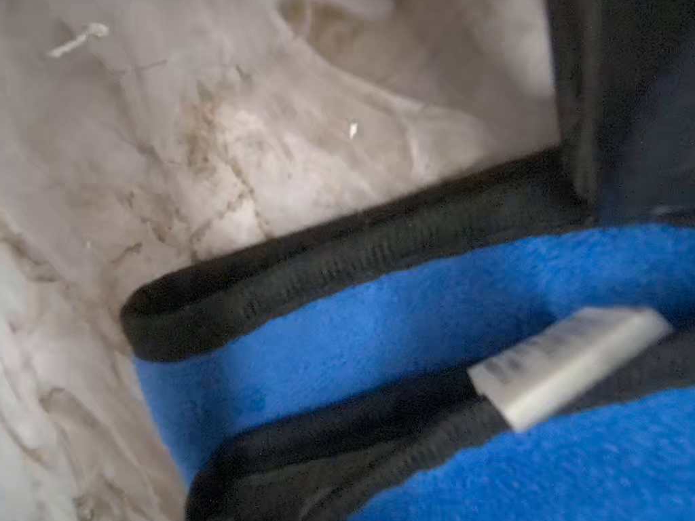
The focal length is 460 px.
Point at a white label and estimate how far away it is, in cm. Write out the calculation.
Pixel: (539, 376)
Opposite edges: (491, 402), (659, 314)
Apparent span = √((659 - 491)² + (402 - 314)²) = 190 px
Actual span ≈ 3.1 cm
Distance = focal length · actual span / apparent span = 460 · 3.1 / 190 = 7.5 cm
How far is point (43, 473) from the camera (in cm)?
13.9
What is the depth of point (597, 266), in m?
0.081
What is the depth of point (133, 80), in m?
0.099
